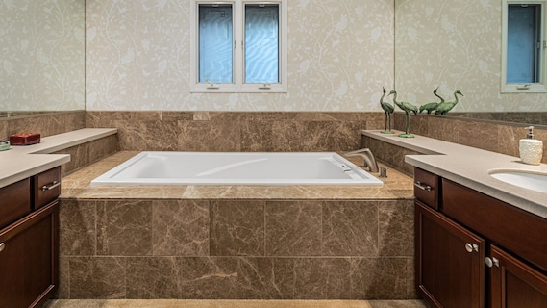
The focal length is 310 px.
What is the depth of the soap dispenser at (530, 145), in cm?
147.6
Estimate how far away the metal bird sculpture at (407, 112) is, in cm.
245.1
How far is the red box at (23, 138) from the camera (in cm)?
200.0
